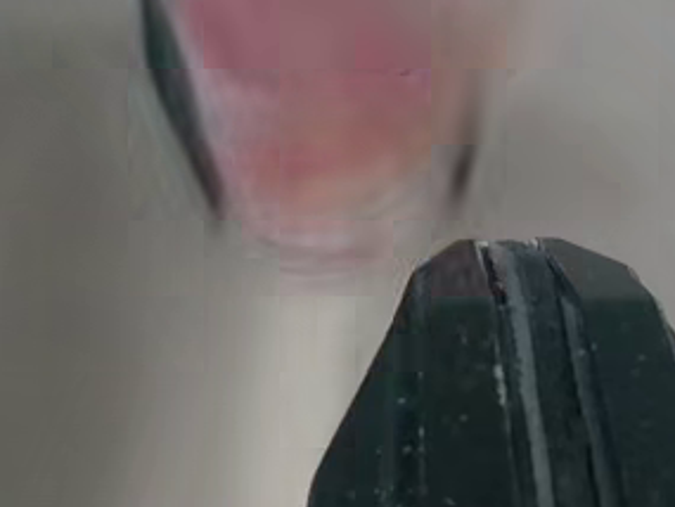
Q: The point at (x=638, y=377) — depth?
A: approximately 2.7in
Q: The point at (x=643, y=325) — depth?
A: approximately 2.8in
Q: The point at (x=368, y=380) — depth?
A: approximately 2.9in
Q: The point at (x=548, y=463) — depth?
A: approximately 2.5in
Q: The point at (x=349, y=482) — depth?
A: approximately 2.6in
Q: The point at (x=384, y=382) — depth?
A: approximately 2.8in
